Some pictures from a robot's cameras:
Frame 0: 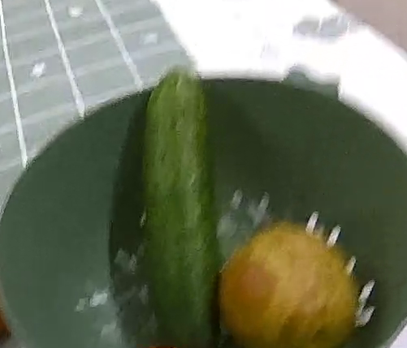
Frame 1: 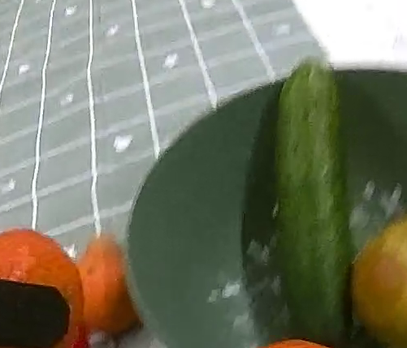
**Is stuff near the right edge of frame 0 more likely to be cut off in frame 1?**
yes

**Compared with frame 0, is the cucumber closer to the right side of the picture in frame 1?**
yes

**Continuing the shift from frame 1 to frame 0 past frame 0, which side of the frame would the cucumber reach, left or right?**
left

